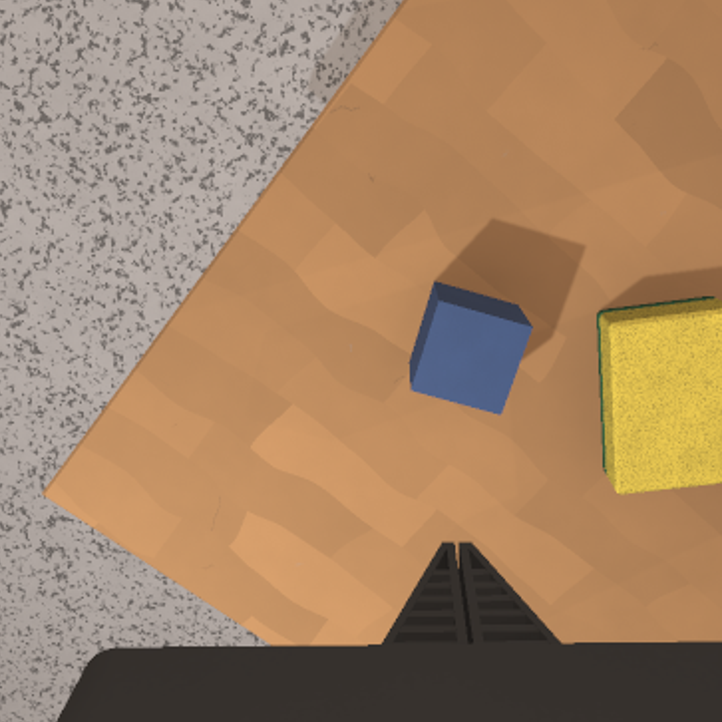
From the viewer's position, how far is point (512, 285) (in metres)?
0.413

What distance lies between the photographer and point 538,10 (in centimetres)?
37.3

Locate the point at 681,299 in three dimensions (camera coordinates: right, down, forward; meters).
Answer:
(0.174, -0.033, 0.411)

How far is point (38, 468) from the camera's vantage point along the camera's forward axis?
123.5 cm

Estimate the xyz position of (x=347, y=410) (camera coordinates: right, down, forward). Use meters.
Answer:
(-0.008, 0.029, 0.439)

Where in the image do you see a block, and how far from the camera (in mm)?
[468,349], 375 mm

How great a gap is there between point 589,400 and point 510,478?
6.5cm

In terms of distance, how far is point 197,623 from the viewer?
4.302 feet

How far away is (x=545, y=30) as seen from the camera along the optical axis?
0.375 meters

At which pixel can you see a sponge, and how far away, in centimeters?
[667,394], 39.6 centimeters

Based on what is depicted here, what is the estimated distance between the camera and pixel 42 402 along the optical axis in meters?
1.201

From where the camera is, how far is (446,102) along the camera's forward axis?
1.271ft

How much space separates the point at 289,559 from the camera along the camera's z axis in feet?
1.541
